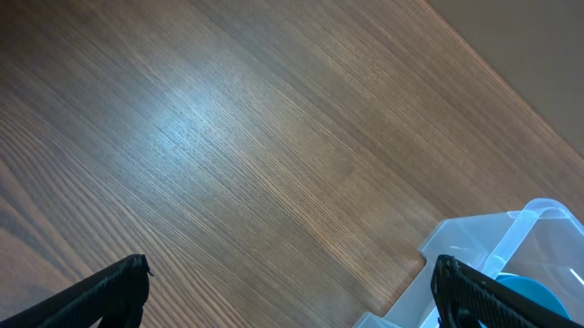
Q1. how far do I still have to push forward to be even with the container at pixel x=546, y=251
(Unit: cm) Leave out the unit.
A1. 17.0

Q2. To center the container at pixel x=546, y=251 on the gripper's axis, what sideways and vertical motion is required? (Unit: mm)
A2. right 271, down 149

